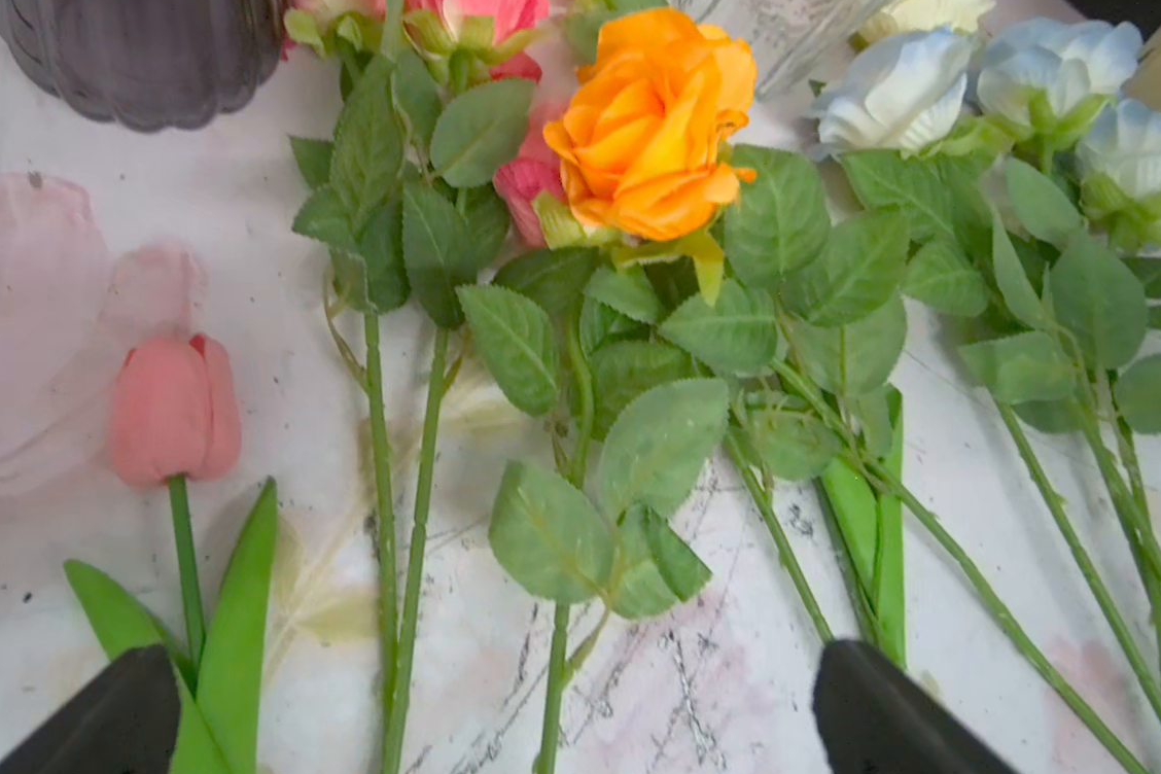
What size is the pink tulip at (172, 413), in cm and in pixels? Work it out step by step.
Actual span: about 3.9 cm
Opposite edges: (164, 337), (179, 474)
Span in pixels = sqrt((179 - 164)^2 + (474 - 337)^2) = 138 px
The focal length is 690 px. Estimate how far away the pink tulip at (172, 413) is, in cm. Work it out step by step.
Distance from the camera = focal length * actual span / span in pixels = 690 * 3.9 / 138 = 19.5 cm
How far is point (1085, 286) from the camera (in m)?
0.35
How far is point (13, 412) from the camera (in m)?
0.22
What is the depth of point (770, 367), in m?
0.28
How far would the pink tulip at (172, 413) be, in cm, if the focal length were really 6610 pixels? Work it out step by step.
Distance from the camera = focal length * actual span / span in pixels = 6610 * 3.9 / 138 = 186.8 cm
